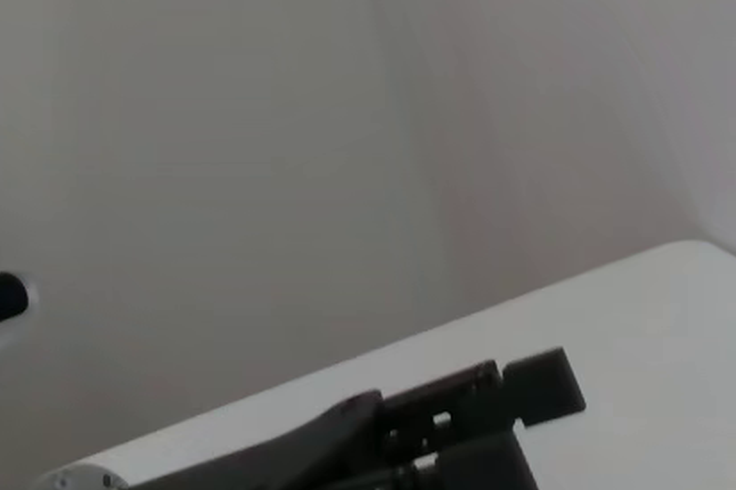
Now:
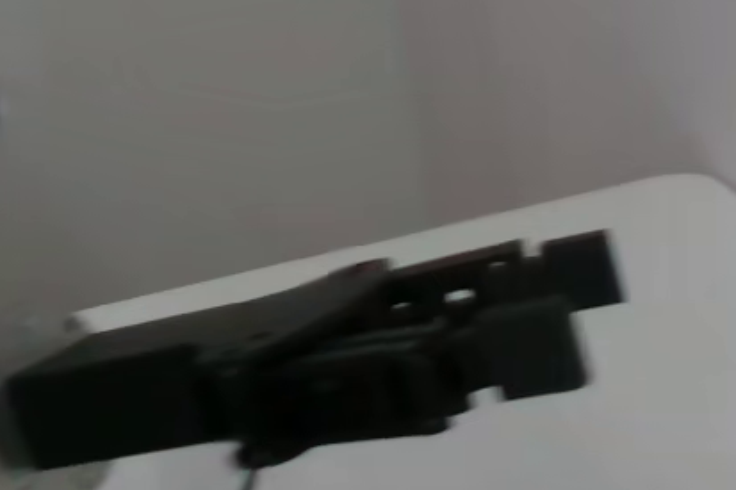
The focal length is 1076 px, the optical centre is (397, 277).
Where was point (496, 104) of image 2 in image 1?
[500, 194]
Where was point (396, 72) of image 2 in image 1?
[403, 174]
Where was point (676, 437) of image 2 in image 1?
out of view
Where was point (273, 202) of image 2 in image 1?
[301, 308]
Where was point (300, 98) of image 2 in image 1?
[315, 210]
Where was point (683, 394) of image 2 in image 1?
[692, 468]
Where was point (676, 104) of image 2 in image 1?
[665, 183]
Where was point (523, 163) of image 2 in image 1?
[533, 247]
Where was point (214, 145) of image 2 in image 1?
[240, 262]
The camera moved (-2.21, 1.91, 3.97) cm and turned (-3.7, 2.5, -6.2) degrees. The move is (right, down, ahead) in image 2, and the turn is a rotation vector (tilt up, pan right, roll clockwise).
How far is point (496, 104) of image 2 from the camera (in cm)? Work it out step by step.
In image 1: (500, 194)
Lens distortion: small
With the camera's turn undone = (500, 194) rotated by (3.7, -2.5, 6.2) degrees = (466, 133)
Parallax in x = 466 - 496 = -30 px
Pixels from centre = 466 - 397 = 69 px
Depth = (focal length × move right - pixels from centre × move ahead) / parallax = (1076 × (-2.21) - 69 × 3.97) / (-30) = (-2377.96 - 273.93) / (-30) = -2651.89 / (-30) = 88.4 cm
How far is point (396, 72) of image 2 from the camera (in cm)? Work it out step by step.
In image 1: (403, 174)
Lens distortion: small
With the camera's turn undone = (403, 174) rotated by (3.7, -2.5, 6.2) degrees = (371, 102)
Parallax in y = 102 - 72 = 30 px
Pixels from centre = 102 - 277 = -175 px
Depth = (focal length × move down - pixels from centre × move ahead) / parallax = (1076 × 1.91 - (-175) × 3.97) / 30 = (2055.16 - (-694.75)) / 30 = 2749.91 / 30 = 91.7 cm
